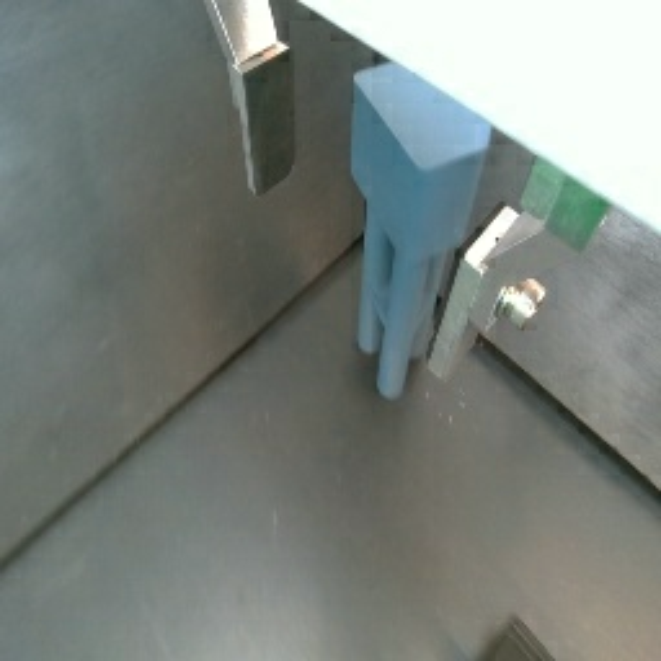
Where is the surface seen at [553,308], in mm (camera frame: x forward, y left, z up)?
(271, -156, 13)

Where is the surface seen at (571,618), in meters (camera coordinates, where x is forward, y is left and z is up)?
(0.220, -0.137, -0.118)

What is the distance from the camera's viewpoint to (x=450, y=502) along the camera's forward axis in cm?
25.0

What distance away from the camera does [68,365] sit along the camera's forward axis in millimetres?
241

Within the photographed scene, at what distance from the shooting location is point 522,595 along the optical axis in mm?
225

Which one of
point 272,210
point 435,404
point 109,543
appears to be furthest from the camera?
point 272,210

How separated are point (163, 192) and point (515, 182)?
244mm

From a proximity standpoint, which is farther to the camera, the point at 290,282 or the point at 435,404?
the point at 290,282

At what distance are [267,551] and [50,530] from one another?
0.436 ft

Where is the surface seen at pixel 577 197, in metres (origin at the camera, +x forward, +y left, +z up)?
(0.087, -0.055, 0.022)

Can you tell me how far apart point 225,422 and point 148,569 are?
80mm

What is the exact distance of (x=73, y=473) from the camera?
0.245 meters

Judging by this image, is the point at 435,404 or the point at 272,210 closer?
the point at 435,404

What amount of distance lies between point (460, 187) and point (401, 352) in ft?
0.326

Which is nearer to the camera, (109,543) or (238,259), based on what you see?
(109,543)

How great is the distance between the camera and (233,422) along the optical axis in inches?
10.89

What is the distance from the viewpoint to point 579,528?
242 millimetres

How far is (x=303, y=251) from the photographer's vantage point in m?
0.318

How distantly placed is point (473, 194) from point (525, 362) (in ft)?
0.451

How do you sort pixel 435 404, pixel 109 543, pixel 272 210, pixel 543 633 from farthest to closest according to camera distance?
1. pixel 272 210
2. pixel 435 404
3. pixel 109 543
4. pixel 543 633

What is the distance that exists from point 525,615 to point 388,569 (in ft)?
0.249

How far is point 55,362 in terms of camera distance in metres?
0.238

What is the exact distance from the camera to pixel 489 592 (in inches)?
8.90
